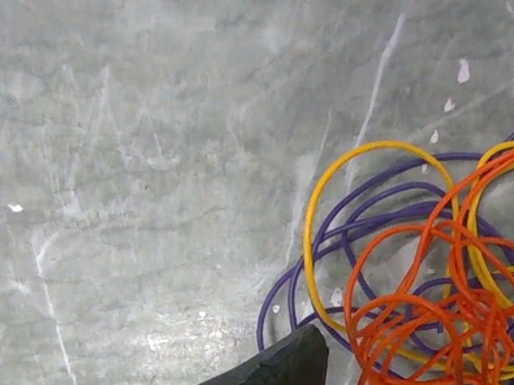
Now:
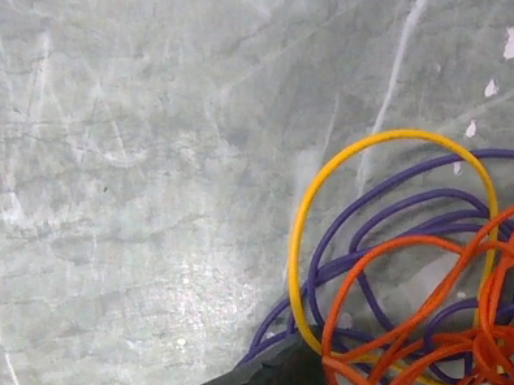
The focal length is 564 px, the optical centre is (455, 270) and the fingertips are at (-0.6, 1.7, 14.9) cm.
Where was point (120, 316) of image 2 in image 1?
[153, 293]
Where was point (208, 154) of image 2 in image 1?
[228, 158]
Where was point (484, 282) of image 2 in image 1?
[452, 258]
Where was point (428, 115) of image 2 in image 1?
[401, 126]
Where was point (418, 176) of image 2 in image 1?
[394, 176]
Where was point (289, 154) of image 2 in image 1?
[292, 157]
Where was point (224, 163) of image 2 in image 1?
[241, 165]
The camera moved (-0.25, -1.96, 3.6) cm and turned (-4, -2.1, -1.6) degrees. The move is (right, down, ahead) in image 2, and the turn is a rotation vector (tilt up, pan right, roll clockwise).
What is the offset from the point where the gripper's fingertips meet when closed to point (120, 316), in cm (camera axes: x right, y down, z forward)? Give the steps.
Match in image 1: (153, 293)
Lens distortion: small
Without the rotation = (153, 293) rotated by (4, 2.1, 1.6) degrees = (179, 246)
Shift in y = 246 − 316 = -70 px
Pixels from centre = 246 − 270 = -24 px
Depth = (focal length × move down − pixels from centre × move ahead) / shift = (564 × (-1.96) − (-24) × 3.6) / (-70) = (-1105.44 − (-86.4)) / (-70) = -1019.04 / (-70) = 14.6 cm
Right of the camera = (x − centre x) × depth / focal length = (120 − 455) × 14.6 / 564 = -8.7 cm
Down from the camera = (y − centre y) × depth / focal length = (316 − 270) × 14.6 / 564 = 1.2 cm
Offset = (right, down, depth) − fingertips = (-8.7, 1.2, 14.6) − (-0.6, 1.7, 14.9) = (-8.1, -0.5, -0.3) cm
Between the fingers? no
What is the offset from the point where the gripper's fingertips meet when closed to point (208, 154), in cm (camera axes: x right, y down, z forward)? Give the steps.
Match in image 1: (228, 158)
Lens distortion: small
Without the rotation = (228, 158) rotated by (4, 2.1, 1.6) degrees = (252, 112)
Shift in x = 252 − 208 = 44 px
Pixels from centre = 252 − 455 = -203 px
Depth = (focal length × move right − pixels from centre × move ahead) / shift = (564 × (-0.25) − (-203) × 3.6) / 44 = (-141 − (-730.8)) / 44 = 589.8 / 44 = 13.4 cm
Right of the camera = (x − centre x) × depth / focal length = (208 − 455) × 13.4 / 564 = -5.9 cm
Down from the camera = (y − centre y) × depth / focal length = (154 − 270) × 13.4 / 564 = -2.8 cm
Offset = (right, down, depth) − fingertips = (-5.9, -2.8, 13.4) − (-0.6, 1.7, 14.9) = (-5.3, -4.5, -1.5) cm
Between the fingers? no
